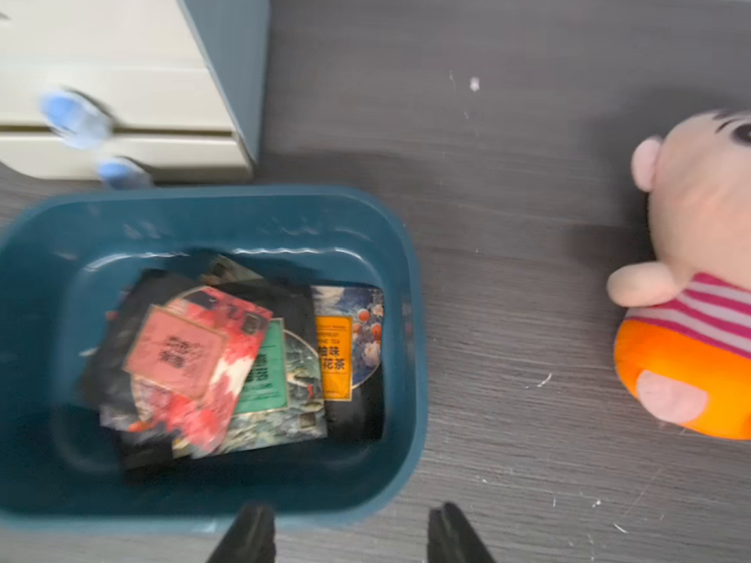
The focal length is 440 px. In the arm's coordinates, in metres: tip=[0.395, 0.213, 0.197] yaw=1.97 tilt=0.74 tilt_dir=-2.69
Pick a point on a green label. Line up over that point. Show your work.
Green label: pixel (261, 394)
Going straight down, the gripper lands at: (376, 450)
Offset right in the picture ≈ -0.066 m
Offset up in the picture ≈ 0.029 m
Picture right, in the arm's axes = (cos(yaw), sin(yaw)) = (cos(1.97), sin(1.97)) = (-0.389, 0.921)
Picture up, in the arm's axes = (-sin(yaw), cos(yaw)) = (-0.921, -0.389)
Move = offset right · picture right + offset up · picture up = -0.066 · (-0.389, 0.921) + 0.029 · (-0.921, -0.389) = (-0.001, -0.072) m
Target = tip + move = (0.395, 0.213) + (-0.001, -0.072) = (0.394, 0.141) m
Length of the move = √((-0.001)² + (-0.072)²) = 0.072 m
Lined up already (within 0.02 m)? 0.072 ≥ 0.02, so no
